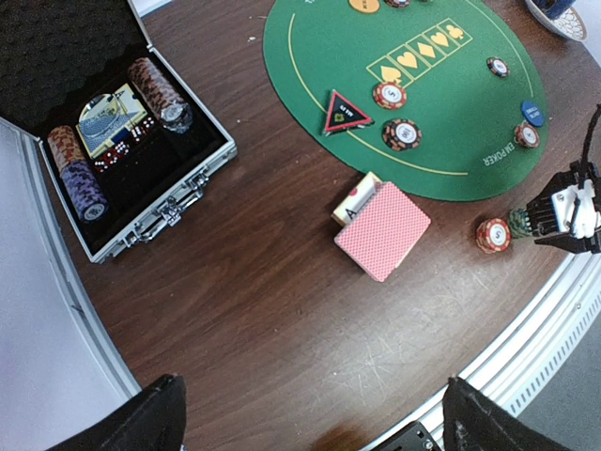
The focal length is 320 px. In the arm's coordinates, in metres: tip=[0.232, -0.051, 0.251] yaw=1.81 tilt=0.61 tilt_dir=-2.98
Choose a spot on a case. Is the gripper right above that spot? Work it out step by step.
Case: at (68, 52)
Going straight down, the gripper lands at: (299, 325)
Offset right in the picture: about -0.272 m
Offset up in the picture: about 0.286 m
Picture right, in the arm's axes = (cos(yaw), sin(yaw)) = (cos(1.81), sin(1.81)) = (-0.237, 0.972)
Picture up, in the arm's axes = (-sin(yaw), cos(yaw)) = (-0.972, -0.237)
Move = offset right * picture right + offset up * picture up = -0.272 * (-0.237, 0.972) + 0.286 * (-0.972, -0.237) = (-0.214, -0.332) m
Goal = tip + move = (0.232, -0.051) + (-0.214, -0.332) = (0.018, -0.383) m
Length of the move = sqrt((-0.214)^2 + (-0.332)^2) = 0.395 m
Lined up (within 0.02 m)? 0.395 >= 0.02, so no
